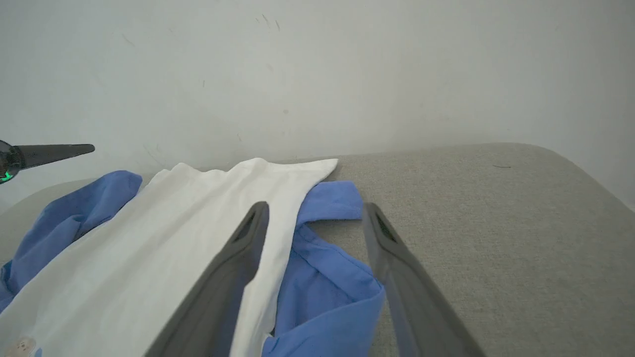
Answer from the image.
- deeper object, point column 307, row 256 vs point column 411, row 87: point column 411, row 87
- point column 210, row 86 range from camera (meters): 0.51
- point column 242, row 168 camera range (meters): 0.39
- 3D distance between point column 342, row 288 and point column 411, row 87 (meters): 0.40
